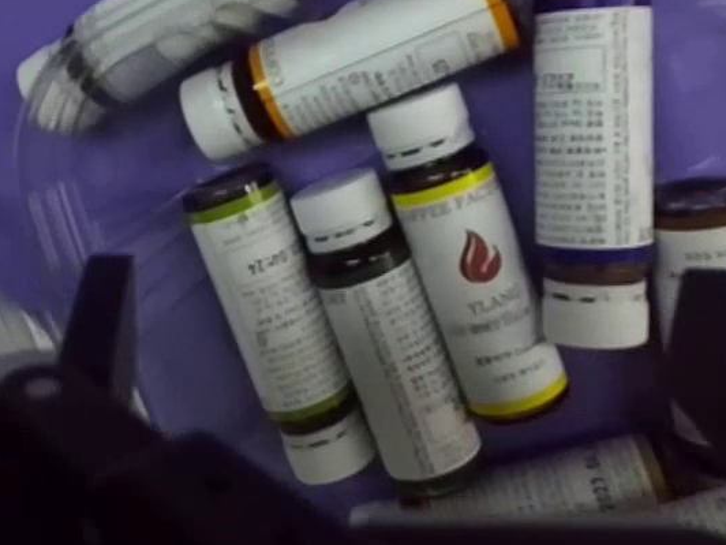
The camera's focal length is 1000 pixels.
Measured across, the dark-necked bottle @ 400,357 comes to 2.3 centimetres.
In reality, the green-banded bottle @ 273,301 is 2.2 centimetres wide.
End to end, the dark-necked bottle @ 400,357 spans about 7.8 centimetres.
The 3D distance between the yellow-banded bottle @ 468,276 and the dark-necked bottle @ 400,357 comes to 2.5 centimetres.
